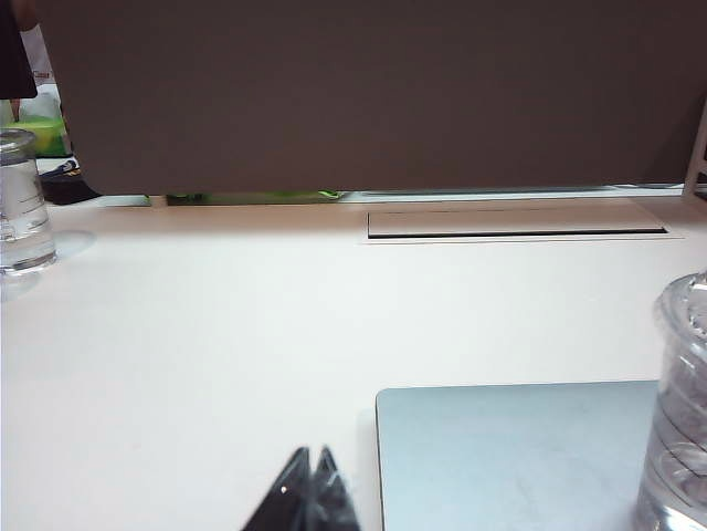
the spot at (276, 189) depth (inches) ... 29
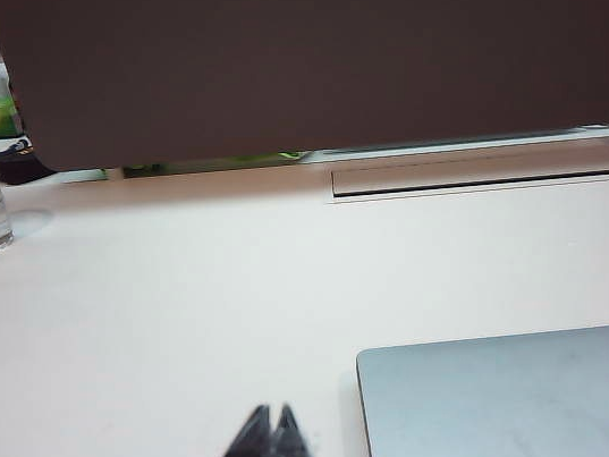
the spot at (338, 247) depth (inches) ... 20
